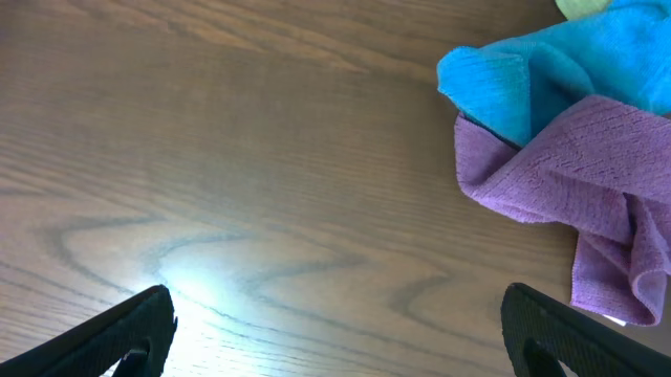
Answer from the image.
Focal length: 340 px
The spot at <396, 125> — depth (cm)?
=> 33.2 cm
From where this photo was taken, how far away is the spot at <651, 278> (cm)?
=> 27.8 cm
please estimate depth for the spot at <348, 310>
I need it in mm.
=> 315 mm
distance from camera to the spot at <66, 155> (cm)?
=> 32.6 cm
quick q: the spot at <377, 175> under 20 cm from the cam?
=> no
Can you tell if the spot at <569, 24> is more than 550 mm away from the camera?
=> no
